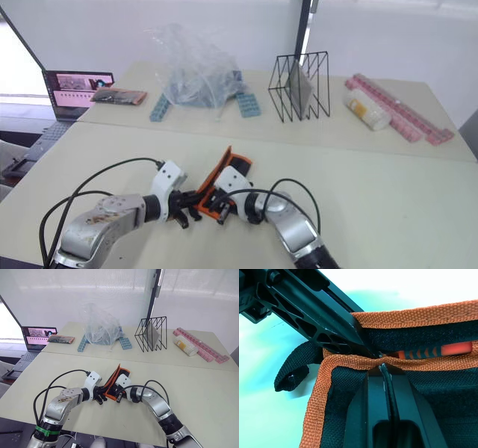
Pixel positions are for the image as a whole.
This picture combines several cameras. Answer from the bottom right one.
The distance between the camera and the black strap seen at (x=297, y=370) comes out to 4.3 inches.
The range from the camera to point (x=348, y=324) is 3.7 inches.
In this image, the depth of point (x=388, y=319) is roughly 3.7 inches.
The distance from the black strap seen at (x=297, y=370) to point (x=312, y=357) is 0.5 inches.
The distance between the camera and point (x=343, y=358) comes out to 4.1 inches.
